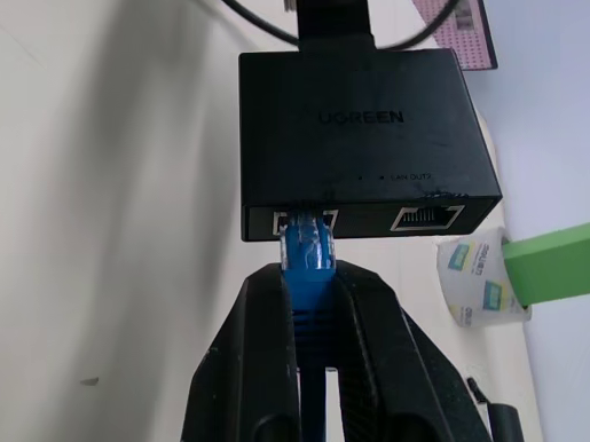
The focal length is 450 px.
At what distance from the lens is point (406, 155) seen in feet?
0.360

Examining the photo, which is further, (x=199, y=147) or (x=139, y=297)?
(x=199, y=147)

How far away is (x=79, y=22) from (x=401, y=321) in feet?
0.593

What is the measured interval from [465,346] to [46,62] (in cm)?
45.6

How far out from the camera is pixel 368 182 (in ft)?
0.342

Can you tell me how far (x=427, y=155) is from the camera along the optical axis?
111 mm

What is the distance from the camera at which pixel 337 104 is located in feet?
0.384

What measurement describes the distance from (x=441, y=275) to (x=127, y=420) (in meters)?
0.376

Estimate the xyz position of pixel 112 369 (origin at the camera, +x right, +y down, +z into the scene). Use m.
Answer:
(-0.060, 0.049, 0.144)

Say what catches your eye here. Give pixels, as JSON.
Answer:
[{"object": "blue Ethernet cable", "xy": [304, 249]}]

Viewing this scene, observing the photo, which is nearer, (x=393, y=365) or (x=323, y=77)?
(x=393, y=365)

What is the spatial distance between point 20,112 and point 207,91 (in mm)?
109

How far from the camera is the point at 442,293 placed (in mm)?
460

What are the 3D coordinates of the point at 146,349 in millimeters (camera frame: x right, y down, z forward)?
(-54, 47, 158)

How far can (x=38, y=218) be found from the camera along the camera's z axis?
14.1cm

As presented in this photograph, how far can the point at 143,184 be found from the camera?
0.184 m

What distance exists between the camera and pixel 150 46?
213 mm

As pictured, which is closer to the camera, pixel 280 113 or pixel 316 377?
pixel 316 377
